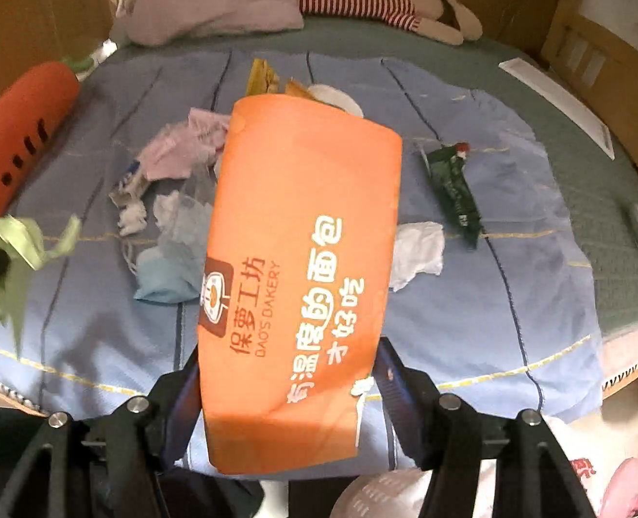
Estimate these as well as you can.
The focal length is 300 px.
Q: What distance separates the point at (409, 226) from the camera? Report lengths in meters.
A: 0.289 metres
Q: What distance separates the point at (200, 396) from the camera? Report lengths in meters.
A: 0.089 metres
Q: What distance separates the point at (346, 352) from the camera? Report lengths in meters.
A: 0.096 metres
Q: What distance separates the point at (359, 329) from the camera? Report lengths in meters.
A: 0.097 metres
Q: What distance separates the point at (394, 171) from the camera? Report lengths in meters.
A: 0.098 metres
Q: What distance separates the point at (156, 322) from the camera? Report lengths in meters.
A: 0.240 metres
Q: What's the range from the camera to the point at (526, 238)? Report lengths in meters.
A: 0.328 metres
